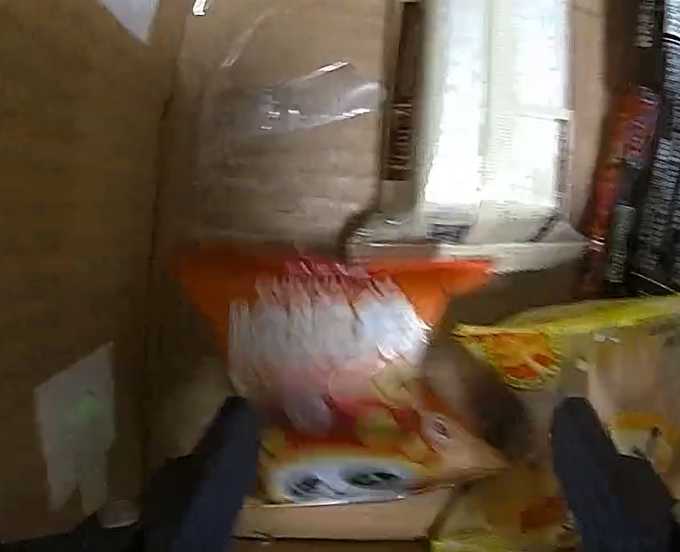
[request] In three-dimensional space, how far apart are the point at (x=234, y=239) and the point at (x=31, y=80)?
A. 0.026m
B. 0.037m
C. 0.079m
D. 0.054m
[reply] C
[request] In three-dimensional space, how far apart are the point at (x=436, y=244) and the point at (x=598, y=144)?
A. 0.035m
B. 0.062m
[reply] B
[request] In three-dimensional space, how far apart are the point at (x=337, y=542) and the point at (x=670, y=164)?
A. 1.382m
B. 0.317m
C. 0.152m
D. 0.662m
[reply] C
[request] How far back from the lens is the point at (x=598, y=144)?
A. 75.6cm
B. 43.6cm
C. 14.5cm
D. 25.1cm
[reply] C
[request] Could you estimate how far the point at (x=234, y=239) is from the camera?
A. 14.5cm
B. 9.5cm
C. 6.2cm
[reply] A
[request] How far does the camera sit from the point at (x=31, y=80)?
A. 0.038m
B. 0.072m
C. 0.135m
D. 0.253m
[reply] B
